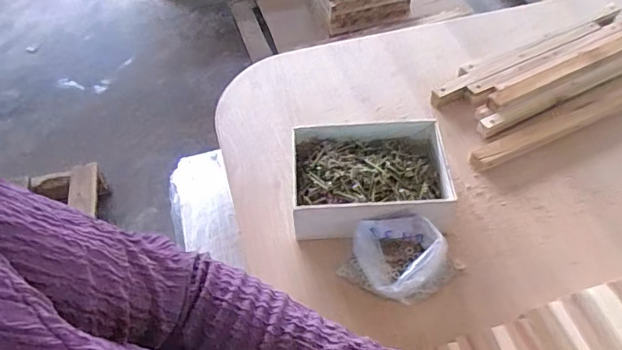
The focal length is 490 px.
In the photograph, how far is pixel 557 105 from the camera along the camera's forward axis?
738 millimetres

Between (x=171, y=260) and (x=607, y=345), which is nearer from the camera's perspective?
(x=171, y=260)

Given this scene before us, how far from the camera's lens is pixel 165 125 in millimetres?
1956

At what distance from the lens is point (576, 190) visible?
2.177 ft

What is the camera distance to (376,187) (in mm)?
600

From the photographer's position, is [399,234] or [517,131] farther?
[517,131]

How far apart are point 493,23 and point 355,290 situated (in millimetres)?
565

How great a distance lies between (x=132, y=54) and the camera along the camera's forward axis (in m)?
2.067

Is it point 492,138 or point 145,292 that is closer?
point 145,292

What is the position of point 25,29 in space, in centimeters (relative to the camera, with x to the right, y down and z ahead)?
(-120.4, -61.1, 208.4)

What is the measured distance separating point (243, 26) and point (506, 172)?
1.640 m

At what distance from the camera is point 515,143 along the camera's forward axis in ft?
2.289

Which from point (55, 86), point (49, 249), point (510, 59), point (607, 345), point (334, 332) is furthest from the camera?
point (55, 86)

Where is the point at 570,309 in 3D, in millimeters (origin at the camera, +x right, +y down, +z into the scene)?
(284, 147, 542)

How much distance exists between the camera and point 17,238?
0.236 m

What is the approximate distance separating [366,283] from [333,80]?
350 millimetres

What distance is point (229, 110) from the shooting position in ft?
2.486

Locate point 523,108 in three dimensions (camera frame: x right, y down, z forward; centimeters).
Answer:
(31.2, -9.8, 72.6)

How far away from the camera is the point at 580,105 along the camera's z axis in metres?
0.739

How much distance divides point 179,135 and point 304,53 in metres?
1.209

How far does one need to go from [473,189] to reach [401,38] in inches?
12.98

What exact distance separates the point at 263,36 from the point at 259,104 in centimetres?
140.7

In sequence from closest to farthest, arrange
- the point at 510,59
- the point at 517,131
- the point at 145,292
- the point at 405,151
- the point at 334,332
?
the point at 145,292 < the point at 334,332 < the point at 405,151 < the point at 517,131 < the point at 510,59
